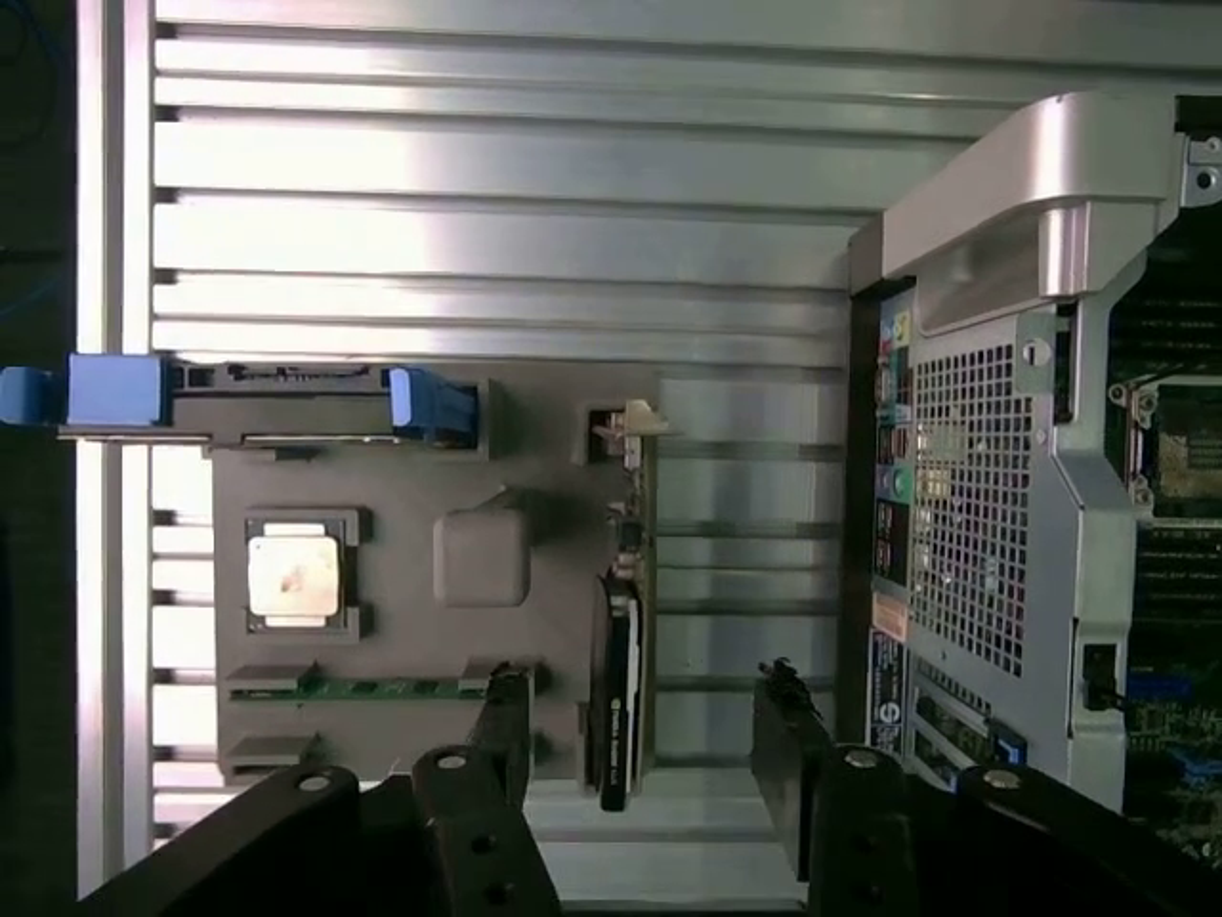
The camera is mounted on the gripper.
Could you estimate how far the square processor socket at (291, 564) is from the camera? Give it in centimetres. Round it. Around 35cm
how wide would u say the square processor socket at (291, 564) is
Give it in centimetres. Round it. Around 4cm
